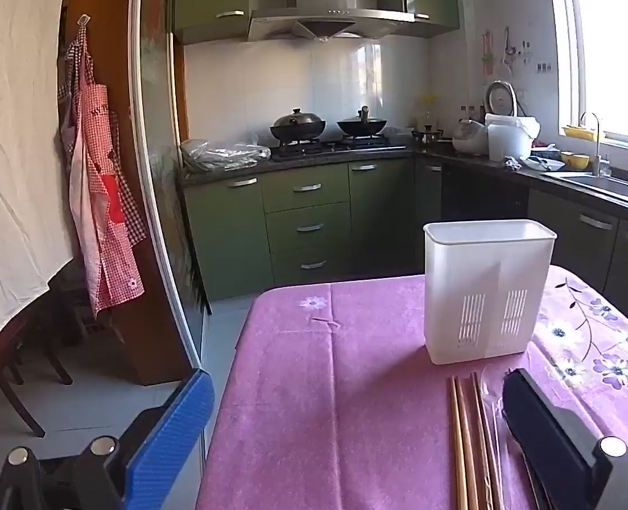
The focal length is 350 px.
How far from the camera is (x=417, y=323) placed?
0.471 m

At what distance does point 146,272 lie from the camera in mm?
1205

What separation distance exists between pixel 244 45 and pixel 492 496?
2.434m

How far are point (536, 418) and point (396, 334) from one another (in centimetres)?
39.1

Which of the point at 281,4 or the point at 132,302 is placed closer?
the point at 132,302

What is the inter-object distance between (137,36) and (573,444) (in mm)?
1357

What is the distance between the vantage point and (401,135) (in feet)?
7.342

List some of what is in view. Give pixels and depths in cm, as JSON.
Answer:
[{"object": "white slotted utensil holder", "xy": [487, 289], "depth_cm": 33.7}, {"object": "pink floral cloth", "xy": [339, 443], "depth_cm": 30.0}]

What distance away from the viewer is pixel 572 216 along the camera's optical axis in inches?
35.34

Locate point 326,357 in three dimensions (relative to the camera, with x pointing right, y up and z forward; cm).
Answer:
(1.5, -12.9, 42.6)

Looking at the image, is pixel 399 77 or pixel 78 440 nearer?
pixel 78 440

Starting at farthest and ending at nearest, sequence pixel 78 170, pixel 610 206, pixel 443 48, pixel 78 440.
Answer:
pixel 443 48, pixel 78 440, pixel 78 170, pixel 610 206

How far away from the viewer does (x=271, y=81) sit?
6.823 ft

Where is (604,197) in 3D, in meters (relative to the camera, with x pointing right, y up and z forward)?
(0.856, 0.191, 0.767)

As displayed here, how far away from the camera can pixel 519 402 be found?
0.083 m

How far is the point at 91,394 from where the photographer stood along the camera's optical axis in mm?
1370

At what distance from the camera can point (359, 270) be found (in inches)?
82.82

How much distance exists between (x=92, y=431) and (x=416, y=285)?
57.50 inches
